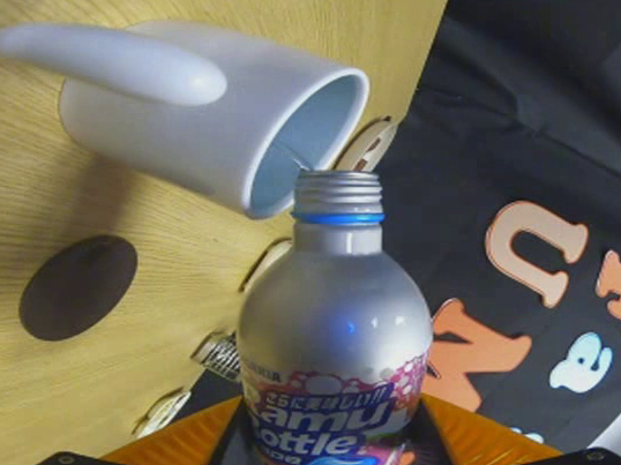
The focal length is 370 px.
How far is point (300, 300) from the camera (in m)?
0.10
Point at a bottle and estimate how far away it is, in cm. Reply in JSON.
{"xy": [334, 316], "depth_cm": 10.1}
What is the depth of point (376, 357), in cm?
10.2
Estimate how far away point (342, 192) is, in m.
0.10
